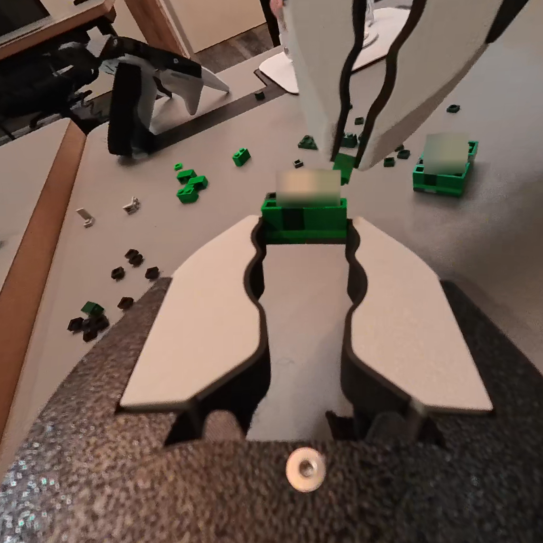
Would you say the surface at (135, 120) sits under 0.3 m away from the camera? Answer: no
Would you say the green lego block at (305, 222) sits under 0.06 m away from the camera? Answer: no
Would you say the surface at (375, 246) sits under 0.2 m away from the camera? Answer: yes
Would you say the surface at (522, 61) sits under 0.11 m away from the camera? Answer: no
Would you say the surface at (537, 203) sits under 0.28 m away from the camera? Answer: yes
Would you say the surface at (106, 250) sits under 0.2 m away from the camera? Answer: no
